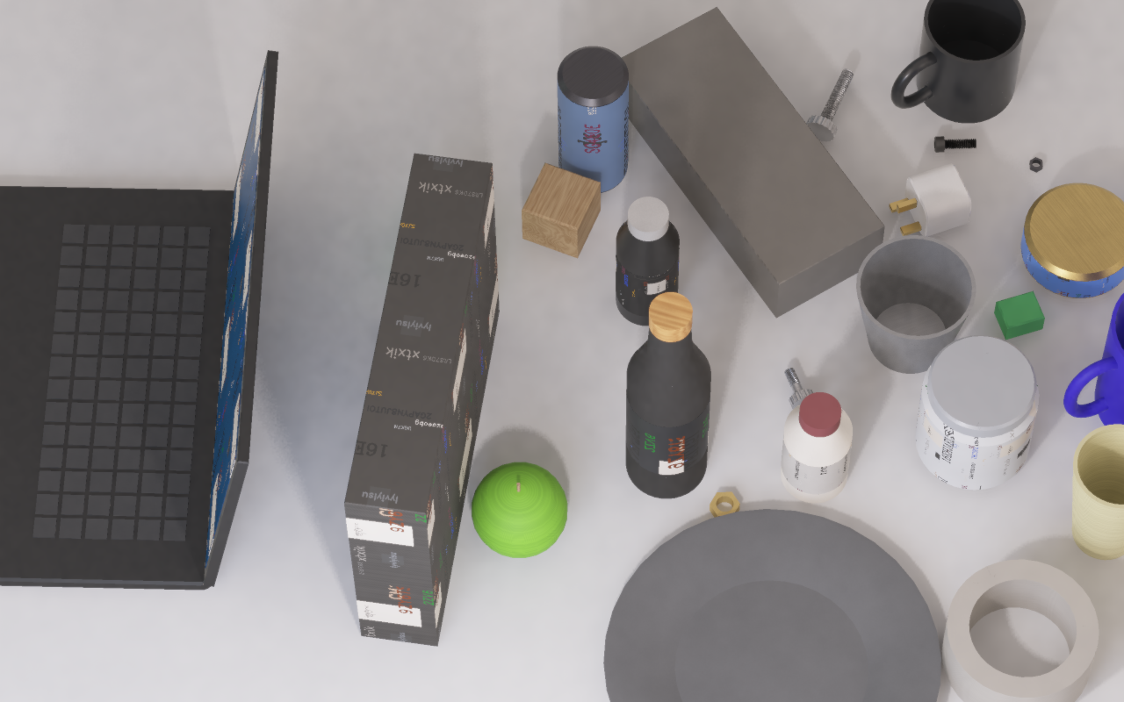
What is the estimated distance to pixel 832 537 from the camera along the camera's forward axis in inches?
114.78

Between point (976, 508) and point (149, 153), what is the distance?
2.269 ft

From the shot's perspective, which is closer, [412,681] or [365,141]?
[412,681]

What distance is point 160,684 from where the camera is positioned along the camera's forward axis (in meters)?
2.88

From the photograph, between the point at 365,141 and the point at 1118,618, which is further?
the point at 365,141

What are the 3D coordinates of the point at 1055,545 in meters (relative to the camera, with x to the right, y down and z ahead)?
(0.359, 0.142, 2.927)

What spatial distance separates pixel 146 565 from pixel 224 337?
0.18 metres

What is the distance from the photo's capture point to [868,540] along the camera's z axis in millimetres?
2911

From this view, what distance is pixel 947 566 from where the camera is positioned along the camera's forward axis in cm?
292.0

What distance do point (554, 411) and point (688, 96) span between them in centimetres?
26.8

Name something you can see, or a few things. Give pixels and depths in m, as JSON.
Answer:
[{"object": "charger", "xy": [934, 201], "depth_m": 3.022}, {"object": "bottle", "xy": [645, 259], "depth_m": 2.934}]

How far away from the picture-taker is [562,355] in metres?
3.00

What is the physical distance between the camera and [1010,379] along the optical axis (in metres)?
2.88

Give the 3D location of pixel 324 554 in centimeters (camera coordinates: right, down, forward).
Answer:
(-17.3, 14.8, 292.9)

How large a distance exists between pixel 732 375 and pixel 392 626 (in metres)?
0.33

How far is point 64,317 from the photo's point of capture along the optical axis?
9.876 feet

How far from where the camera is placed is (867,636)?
2.89 metres

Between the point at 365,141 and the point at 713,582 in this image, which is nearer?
the point at 713,582
